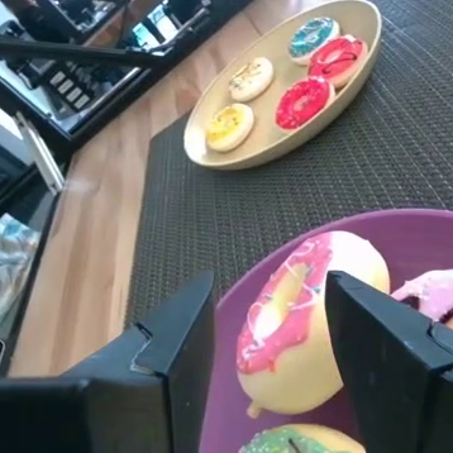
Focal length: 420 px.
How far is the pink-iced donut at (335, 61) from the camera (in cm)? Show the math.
Real size ≈ 3.8 cm
Opposite edges: (324, 77), (353, 38)
Apparent size = √((353 - 324)² + (77 - 38)²) = 49 px
Distance = focal length × real size / apparent size = 420 × 3.8 / 49 = 32.6 cm
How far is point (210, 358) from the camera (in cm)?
9.3
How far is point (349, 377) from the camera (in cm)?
9.1
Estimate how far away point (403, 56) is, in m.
0.31
